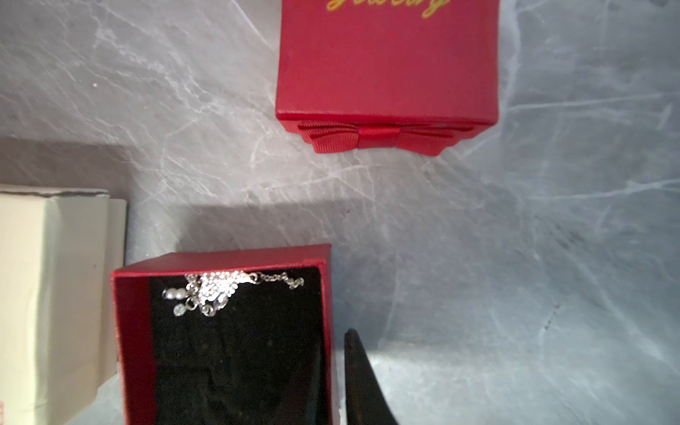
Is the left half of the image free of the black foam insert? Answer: no
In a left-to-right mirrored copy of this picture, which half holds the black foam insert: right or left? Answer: right
